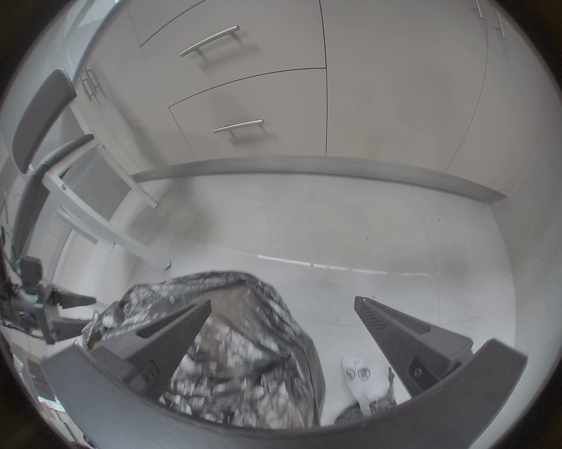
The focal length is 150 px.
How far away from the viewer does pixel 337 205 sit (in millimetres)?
436

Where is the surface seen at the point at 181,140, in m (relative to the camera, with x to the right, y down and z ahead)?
(-0.354, -0.298, 0.438)

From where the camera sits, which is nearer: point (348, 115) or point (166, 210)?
point (348, 115)

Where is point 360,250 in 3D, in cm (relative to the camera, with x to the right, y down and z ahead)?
(20.0, 6.5, 35.0)

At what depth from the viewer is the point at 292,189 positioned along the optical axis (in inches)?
19.75

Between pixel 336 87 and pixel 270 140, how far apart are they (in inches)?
8.63

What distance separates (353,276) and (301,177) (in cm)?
36.8

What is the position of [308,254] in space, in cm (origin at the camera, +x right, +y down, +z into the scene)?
(6.9, 7.4, 37.0)

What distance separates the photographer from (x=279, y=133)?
0.372 m

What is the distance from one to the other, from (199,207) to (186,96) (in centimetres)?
37.5

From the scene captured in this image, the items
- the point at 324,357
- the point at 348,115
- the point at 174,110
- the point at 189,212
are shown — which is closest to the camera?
the point at 324,357

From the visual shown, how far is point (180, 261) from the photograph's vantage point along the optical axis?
1.361 ft

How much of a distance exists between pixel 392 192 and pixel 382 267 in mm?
273

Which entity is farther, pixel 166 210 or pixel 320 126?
pixel 166 210

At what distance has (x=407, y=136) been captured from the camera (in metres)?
0.275

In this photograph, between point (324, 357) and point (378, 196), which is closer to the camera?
point (324, 357)

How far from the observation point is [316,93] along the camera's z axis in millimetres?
264

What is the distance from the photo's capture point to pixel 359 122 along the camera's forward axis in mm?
293

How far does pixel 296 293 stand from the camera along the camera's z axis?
32.2cm

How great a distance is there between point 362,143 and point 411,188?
11.13 inches

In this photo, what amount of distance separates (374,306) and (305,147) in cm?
41.2

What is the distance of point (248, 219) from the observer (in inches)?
18.11

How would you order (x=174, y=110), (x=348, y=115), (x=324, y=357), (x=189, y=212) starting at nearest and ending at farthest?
(x=324, y=357)
(x=348, y=115)
(x=174, y=110)
(x=189, y=212)
